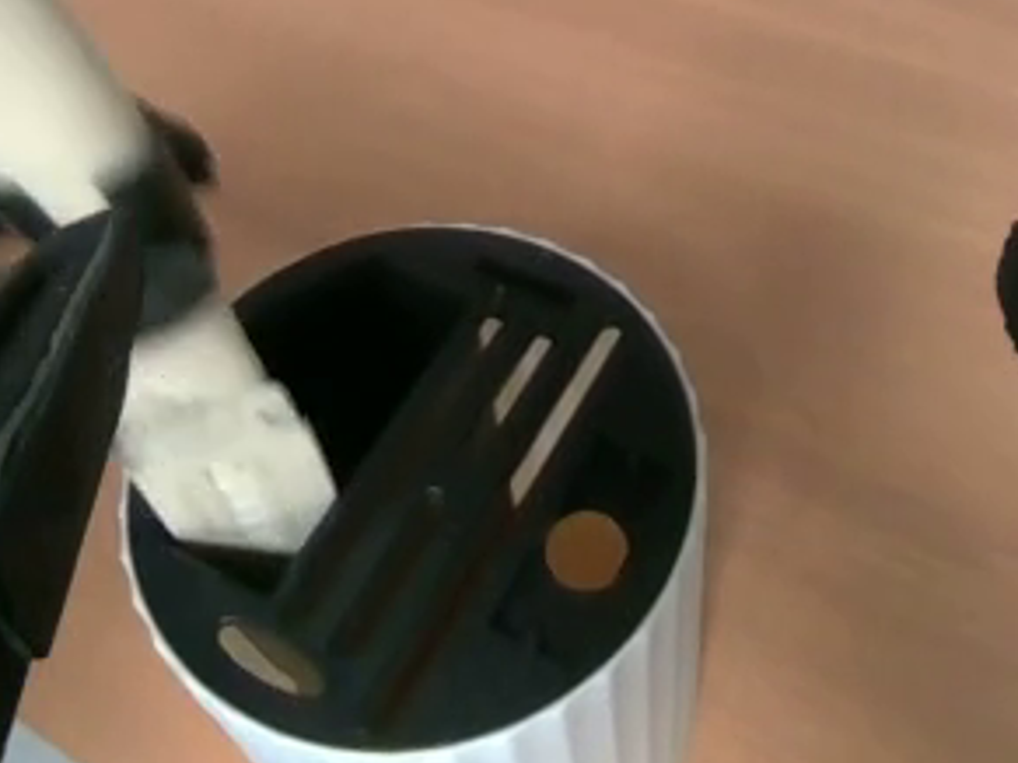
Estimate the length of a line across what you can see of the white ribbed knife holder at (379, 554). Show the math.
Physical span ≈ 13.7 cm
Edges: (127, 554), (701, 554)
Span in the image = 701 - 127 = 574 px
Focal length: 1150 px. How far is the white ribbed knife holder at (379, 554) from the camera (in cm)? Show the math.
Distance from the camera = focal length × physical span / span in the image = 1150 × 13.7 / 574 = 27.4 cm
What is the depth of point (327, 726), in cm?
24.9
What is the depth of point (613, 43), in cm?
67.4
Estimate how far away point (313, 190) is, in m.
0.63
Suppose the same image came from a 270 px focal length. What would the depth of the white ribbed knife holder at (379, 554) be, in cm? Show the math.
Distance from the camera = focal length × physical span / span in the image = 270 × 13.7 / 574 = 6.4 cm
